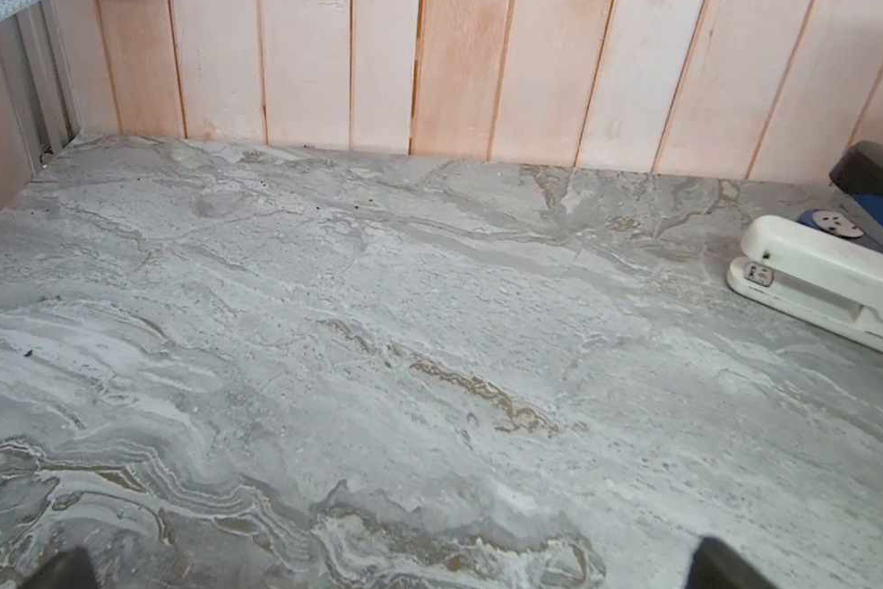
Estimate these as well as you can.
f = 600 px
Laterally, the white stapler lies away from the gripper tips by twenty-three centimetres to the right.
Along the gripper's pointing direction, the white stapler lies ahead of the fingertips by twenty centimetres.
